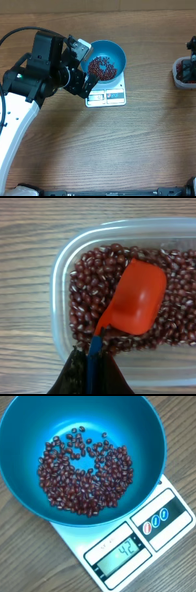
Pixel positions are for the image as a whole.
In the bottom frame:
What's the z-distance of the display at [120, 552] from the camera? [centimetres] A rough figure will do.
32 cm.

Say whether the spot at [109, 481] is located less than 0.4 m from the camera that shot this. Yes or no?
Yes.

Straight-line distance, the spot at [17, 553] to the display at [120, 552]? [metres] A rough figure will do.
0.13 m.

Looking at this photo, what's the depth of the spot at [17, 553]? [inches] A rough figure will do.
13 in.

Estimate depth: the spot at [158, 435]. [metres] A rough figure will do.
0.28 m.

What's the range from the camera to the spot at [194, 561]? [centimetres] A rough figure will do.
33 cm.

